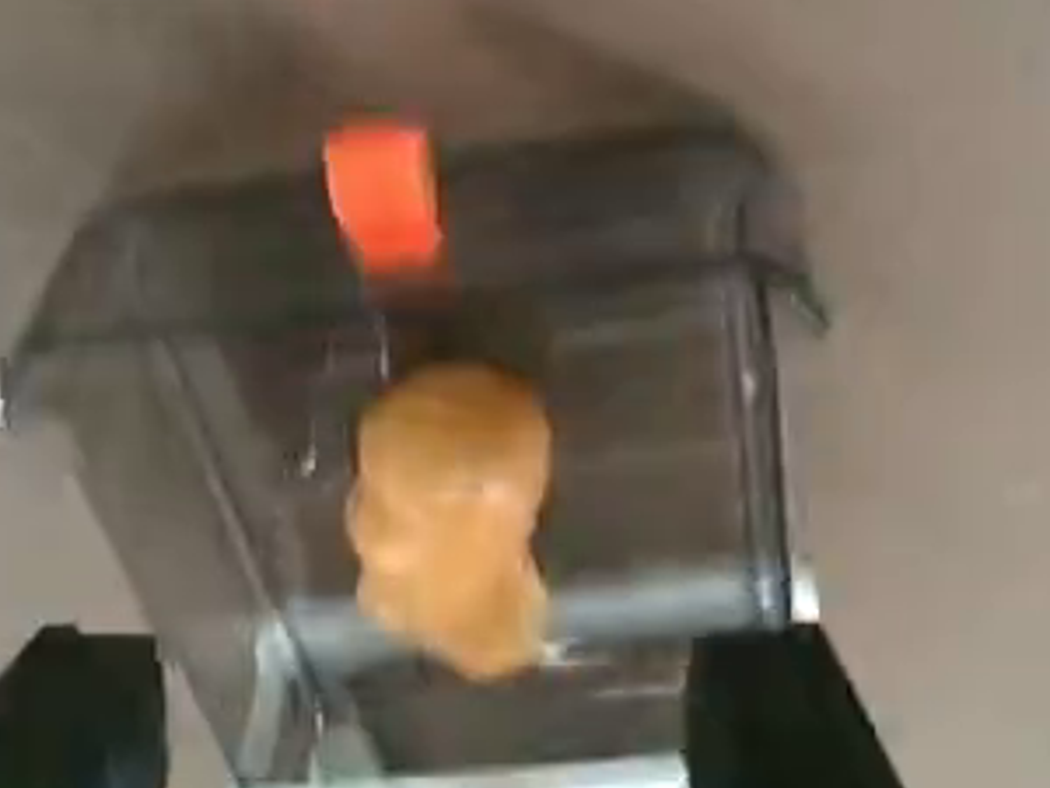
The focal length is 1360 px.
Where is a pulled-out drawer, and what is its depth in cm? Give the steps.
Position in the image: (645, 429)
Opposite edges: (93, 502), (782, 428)
Apparent span = √((782 − 93)² + (502 − 428)²) = 693 px
Physical span ≈ 14.9 cm
Distance = focal length × physical span ÷ apparent span = 1360 × 14.9 ÷ 693 = 29.2 cm
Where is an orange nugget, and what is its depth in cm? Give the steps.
Position in the image: (449, 502)
Opposite edges: (344, 517), (537, 521)
Apparent span = √((537 − 344)² + (521 − 517)²) = 193 px
Physical span ≈ 3.5 cm
Distance = focal length × physical span ÷ apparent span = 1360 × 3.5 ÷ 193 = 24.7 cm
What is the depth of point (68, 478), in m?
0.291
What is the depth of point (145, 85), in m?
0.232
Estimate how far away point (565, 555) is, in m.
0.301
